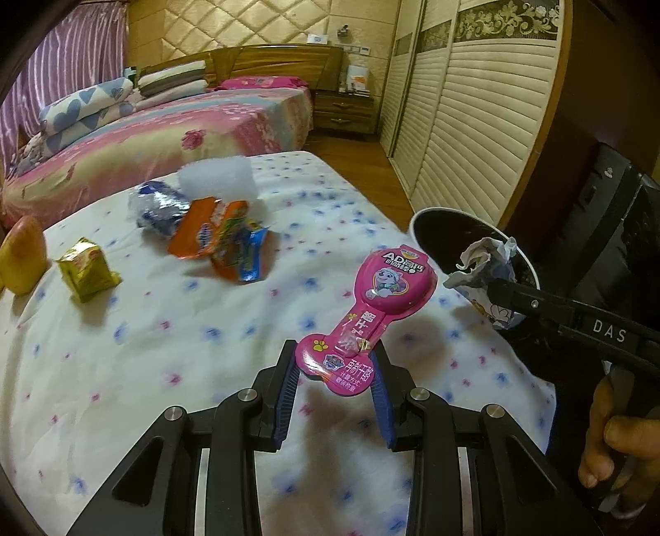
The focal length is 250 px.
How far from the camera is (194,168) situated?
21.5 centimetres

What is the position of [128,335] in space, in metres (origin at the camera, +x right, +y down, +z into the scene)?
(-0.148, 0.035, 0.140)

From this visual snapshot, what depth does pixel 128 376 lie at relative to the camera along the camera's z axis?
0.121 metres

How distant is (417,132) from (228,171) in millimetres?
1423

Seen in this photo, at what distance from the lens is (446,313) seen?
7.55 inches

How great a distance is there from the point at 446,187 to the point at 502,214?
399 millimetres

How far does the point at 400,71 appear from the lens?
4.645 feet

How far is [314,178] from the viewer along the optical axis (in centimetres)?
33.4

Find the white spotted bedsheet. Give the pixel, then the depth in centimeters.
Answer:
(165, 330), 15.0 centimeters

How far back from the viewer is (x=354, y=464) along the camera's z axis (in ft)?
0.373

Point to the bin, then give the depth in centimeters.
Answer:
(429, 231), 37.2 centimeters

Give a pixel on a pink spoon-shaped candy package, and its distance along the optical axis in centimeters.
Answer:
[373,307], 12.3 centimeters

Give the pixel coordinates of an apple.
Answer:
[21, 255]

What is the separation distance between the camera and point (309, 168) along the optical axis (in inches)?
14.17

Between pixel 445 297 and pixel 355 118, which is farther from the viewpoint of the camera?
pixel 355 118

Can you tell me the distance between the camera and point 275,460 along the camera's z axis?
110 mm

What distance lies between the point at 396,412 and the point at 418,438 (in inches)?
0.44

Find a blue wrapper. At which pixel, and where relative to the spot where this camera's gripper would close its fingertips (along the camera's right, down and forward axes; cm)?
[157, 206], offset (-16.4, -10.8, 6.0)

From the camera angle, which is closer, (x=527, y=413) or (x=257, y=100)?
(x=527, y=413)

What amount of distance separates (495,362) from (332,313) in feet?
0.425

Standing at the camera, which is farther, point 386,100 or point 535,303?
point 386,100

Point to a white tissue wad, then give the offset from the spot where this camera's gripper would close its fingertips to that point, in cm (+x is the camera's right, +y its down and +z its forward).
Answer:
(217,179), offset (-11.4, -13.8, 8.8)

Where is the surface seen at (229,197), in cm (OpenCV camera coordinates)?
(-10.3, -8.7, 23.1)
